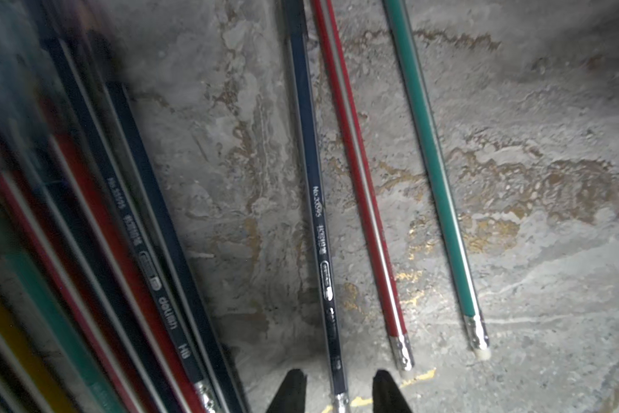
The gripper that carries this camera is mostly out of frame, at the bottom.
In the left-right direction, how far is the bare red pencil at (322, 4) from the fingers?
0.007 m left

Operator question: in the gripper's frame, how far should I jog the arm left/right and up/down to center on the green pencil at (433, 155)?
0.037 m right, 0.061 m up

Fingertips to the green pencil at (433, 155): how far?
approx. 0.089 m

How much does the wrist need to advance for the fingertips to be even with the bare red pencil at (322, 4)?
approx. 0.076 m

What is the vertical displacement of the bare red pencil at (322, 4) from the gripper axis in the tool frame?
0.111 m up

